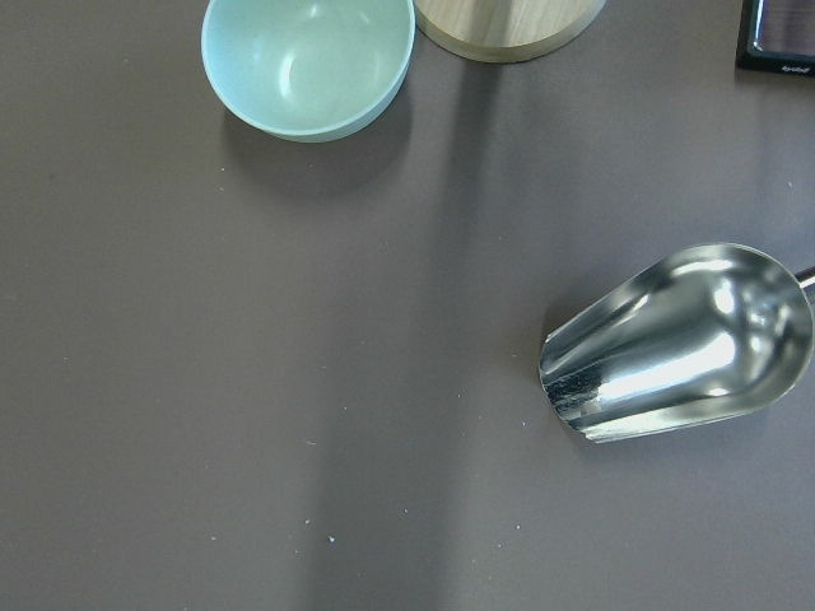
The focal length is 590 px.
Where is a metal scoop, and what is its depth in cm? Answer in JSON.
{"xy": [703, 337], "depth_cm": 33.1}
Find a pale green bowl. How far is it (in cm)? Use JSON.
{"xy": [307, 70], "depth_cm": 41.2}
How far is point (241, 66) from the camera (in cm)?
39.2
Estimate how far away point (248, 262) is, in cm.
40.8
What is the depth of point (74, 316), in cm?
41.7
